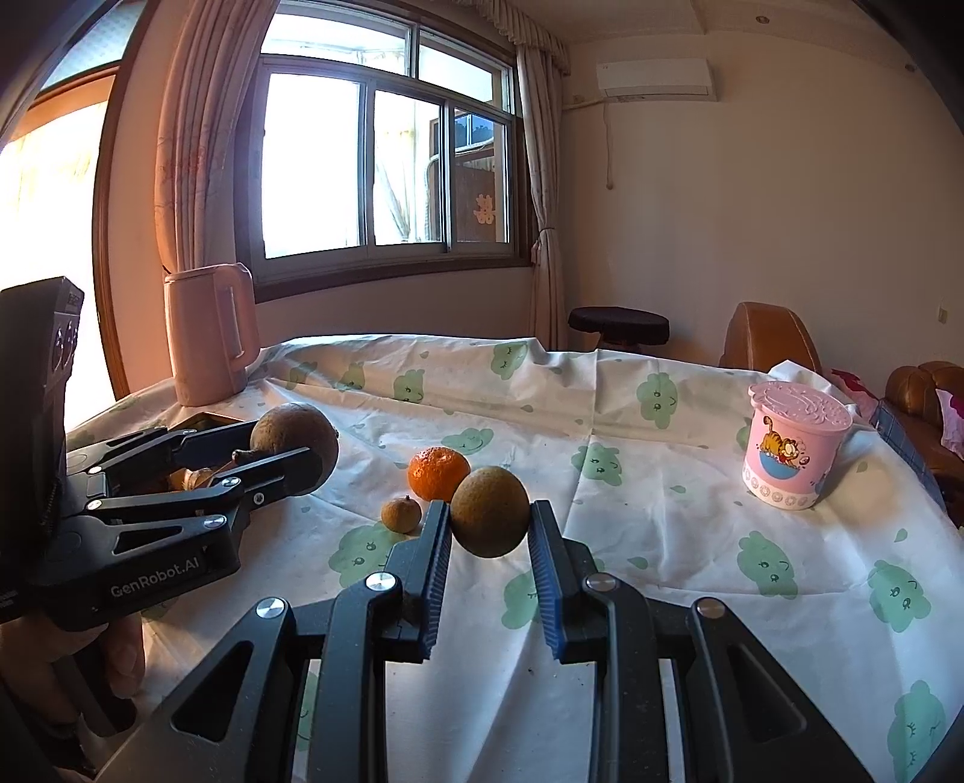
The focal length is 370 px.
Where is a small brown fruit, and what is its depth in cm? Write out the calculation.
Location: (490, 504)
Opposite edges: (490, 467), (490, 557)
Size in the image = 557 − 467 = 90 px
True size ≈ 2.8 cm
Depth = focal length × true size / size in the image = 370 × 2.8 / 90 = 11.5 cm
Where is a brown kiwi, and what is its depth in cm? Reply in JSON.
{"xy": [293, 425], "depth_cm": 15.5}
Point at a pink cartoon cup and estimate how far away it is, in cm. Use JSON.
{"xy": [798, 427], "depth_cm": 20.2}
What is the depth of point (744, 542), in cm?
20.3
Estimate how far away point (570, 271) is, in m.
2.46
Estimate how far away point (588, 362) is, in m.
0.40
